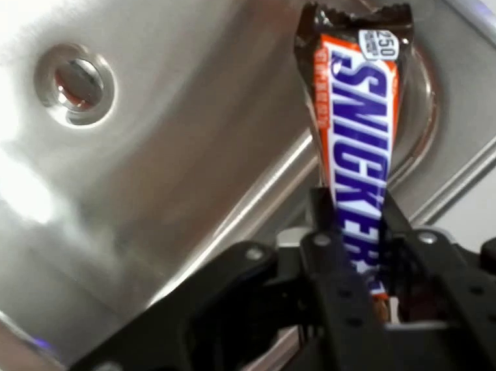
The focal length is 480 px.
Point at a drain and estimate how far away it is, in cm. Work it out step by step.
Pixel: (73, 76)
Endpoints: (50, 48), (98, 120)
Apparent size = √((98 - 50)² + (120 - 48)²) = 87 px
Physical size ≈ 6.6 cm
Depth = focal length × physical size / apparent size = 480 × 6.6 / 87 = 36.4 cm
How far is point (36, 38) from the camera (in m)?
0.373
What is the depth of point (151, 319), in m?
0.098
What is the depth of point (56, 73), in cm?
37.9
